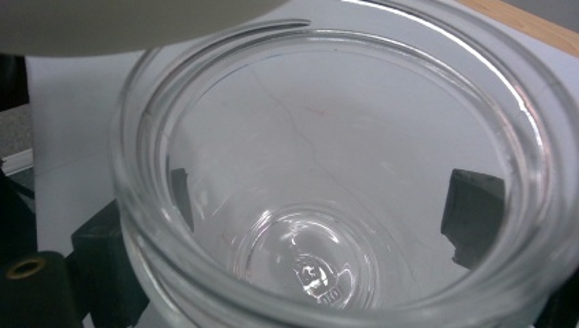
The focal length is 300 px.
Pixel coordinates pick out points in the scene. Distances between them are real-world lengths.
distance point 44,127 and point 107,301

27.1 cm

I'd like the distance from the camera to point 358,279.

17.9 cm

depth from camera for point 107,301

6.0 cm

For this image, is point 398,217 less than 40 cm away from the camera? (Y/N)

Y

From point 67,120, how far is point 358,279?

27.5 cm

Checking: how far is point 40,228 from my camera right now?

20.0 cm

